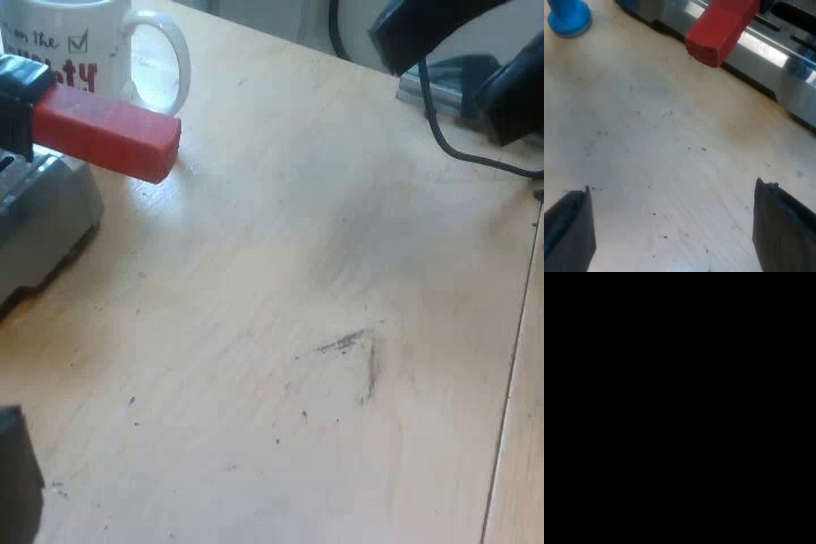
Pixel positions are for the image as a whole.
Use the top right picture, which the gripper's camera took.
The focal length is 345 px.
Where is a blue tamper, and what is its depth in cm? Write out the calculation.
Pixel: (569, 17)
Edges: (547, 18), (591, 18)
Size in the image = 591 - 547 = 44 px
Actual size ≈ 5.1 cm
Depth = focal length * actual size / size in the image = 345 * 5.1 / 44 = 40.0 cm
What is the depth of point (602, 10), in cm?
42.3
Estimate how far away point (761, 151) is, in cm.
30.9
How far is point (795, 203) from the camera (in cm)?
9.9
